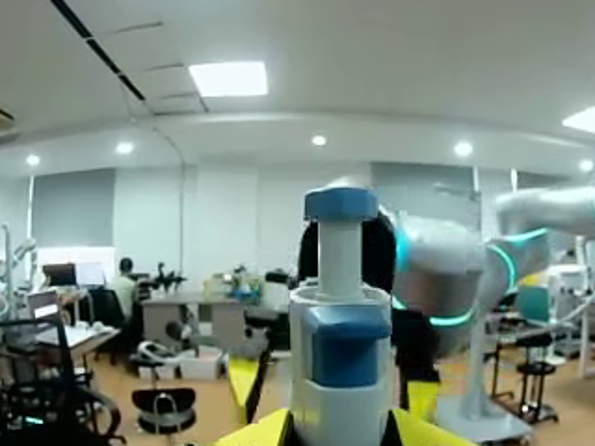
farther from lens, the spot at pixel 586,170 or the spot at pixel 497,415 ... the spot at pixel 586,170
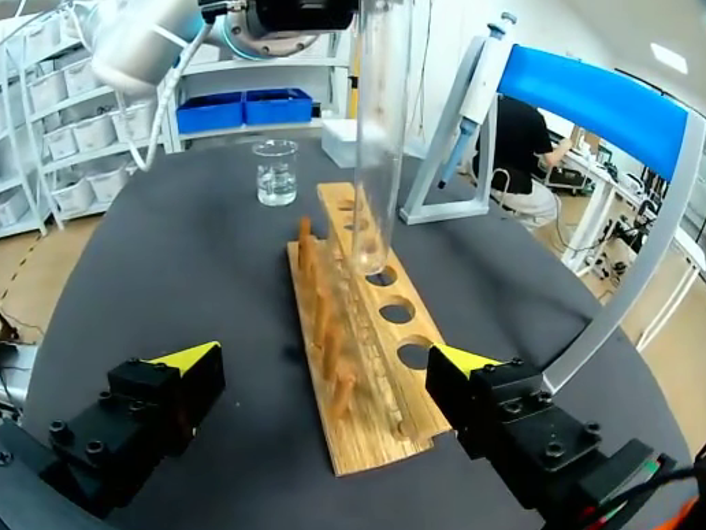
farther from lens, the tube at pixel 378,104 or the pipette at pixel 472,104 ... the pipette
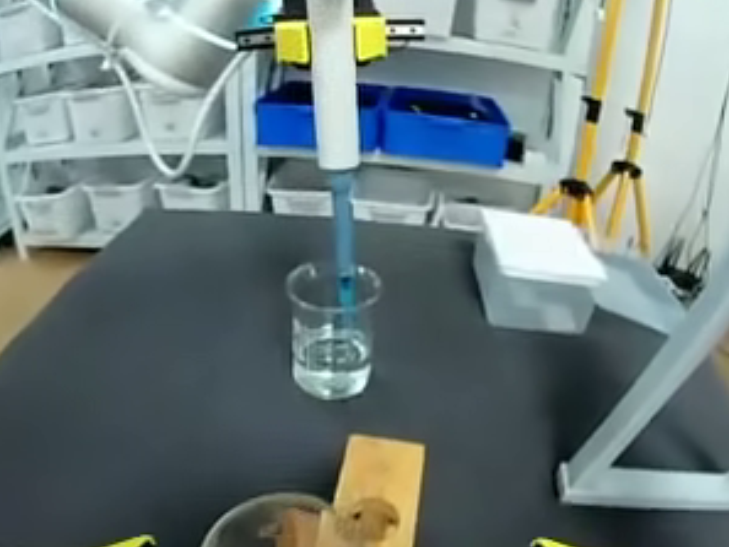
farther from lens, the spot at pixel 418,207 or the spot at pixel 283,50 ... the spot at pixel 418,207
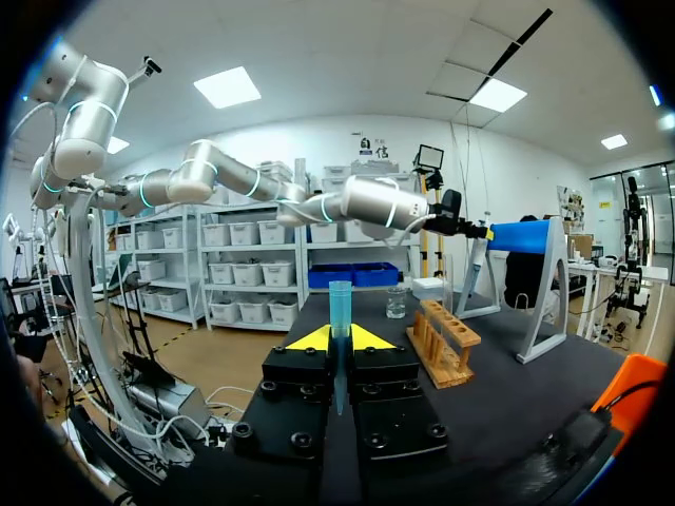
farther from lens, the spot at pixel 184,286 or the spot at pixel 387,417 ... the spot at pixel 184,286
